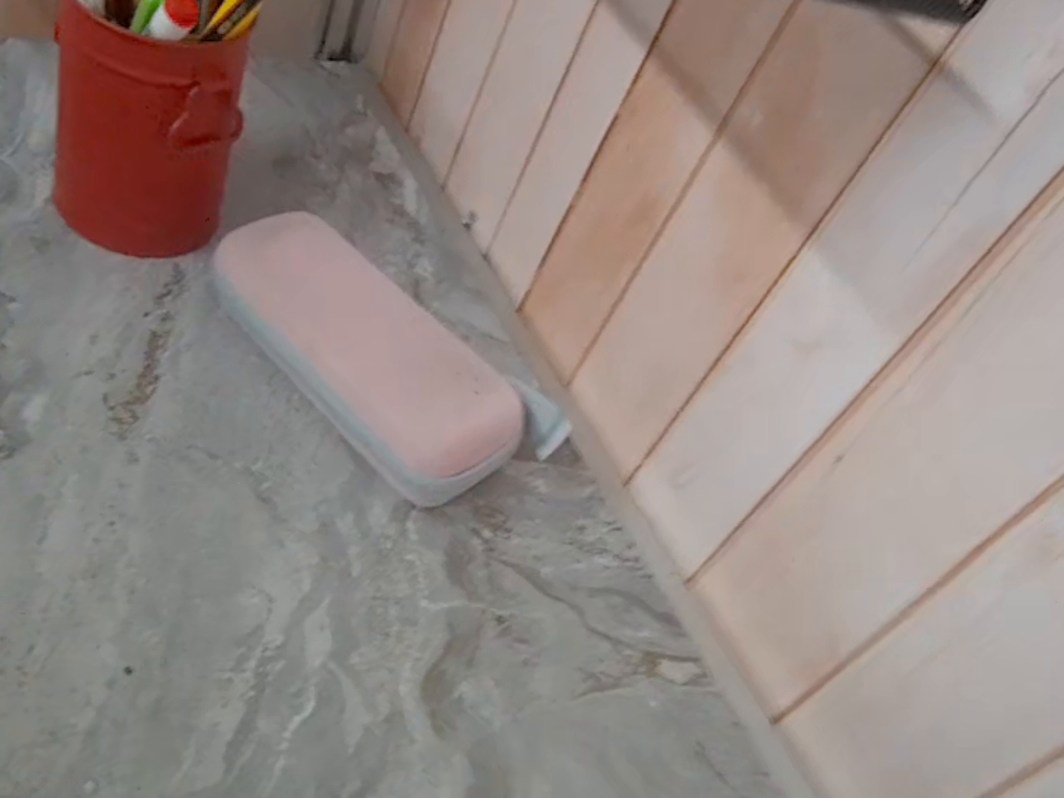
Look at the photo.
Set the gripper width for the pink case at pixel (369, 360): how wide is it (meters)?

Somewhere near 0.074 m.

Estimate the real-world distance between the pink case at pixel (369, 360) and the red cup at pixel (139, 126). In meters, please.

Around 0.152 m.

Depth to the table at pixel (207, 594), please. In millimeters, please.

The camera is 393 mm from the table at pixel (207, 594).

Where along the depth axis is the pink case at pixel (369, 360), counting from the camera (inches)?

About 17.7 in from the camera.

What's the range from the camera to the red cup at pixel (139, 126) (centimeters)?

Close to 45.5 cm.

